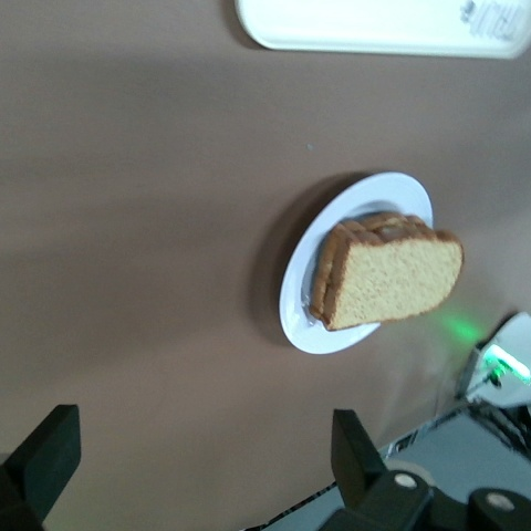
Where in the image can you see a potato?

not visible

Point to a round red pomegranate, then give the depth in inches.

not in view

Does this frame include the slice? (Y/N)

Y

